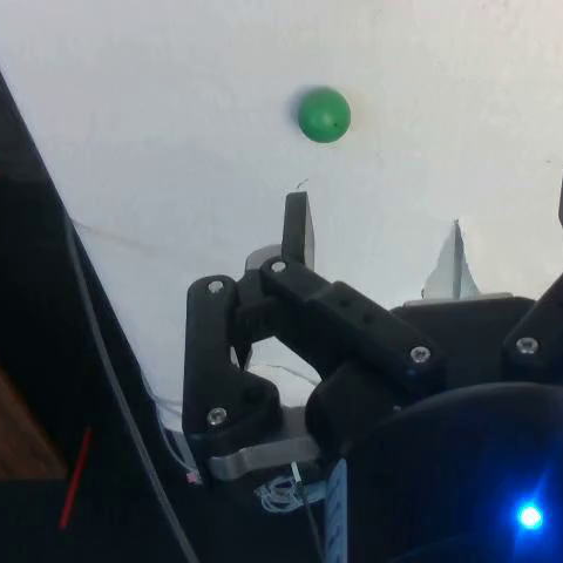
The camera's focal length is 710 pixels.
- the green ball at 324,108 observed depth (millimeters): 571
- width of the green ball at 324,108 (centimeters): 4.2
